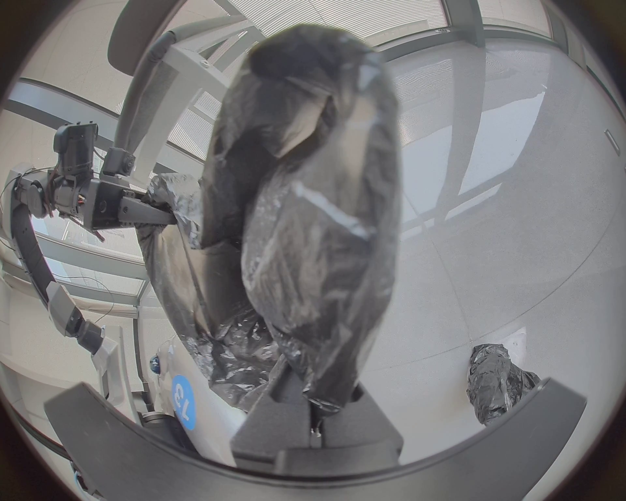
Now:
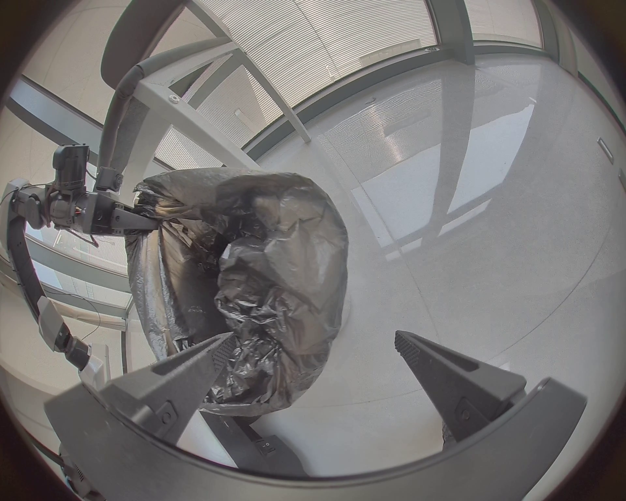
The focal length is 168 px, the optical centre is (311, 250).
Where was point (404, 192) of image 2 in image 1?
[418, 169]
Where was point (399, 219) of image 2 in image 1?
[414, 194]
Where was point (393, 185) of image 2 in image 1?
[407, 162]
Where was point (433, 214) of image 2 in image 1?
[447, 190]
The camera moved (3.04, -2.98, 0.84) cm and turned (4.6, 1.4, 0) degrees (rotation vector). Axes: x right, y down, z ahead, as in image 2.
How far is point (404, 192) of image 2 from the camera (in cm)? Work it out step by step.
Match in image 1: (418, 169)
Lens distortion: too large to triangulate
Depth ≈ 33.3 cm
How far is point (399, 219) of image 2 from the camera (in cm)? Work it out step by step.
Match in image 1: (414, 194)
Lens distortion: too large to triangulate
Depth ≈ 32.4 cm
